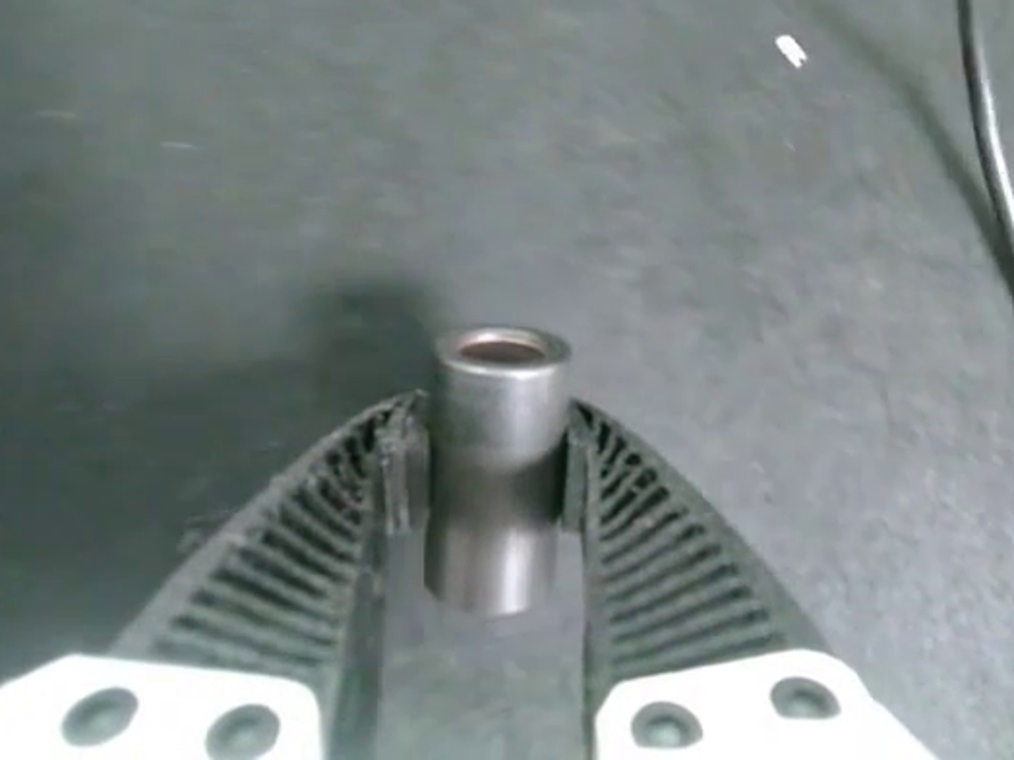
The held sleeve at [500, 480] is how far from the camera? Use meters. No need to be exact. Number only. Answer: 0.12
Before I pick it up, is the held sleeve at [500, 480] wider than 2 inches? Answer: no
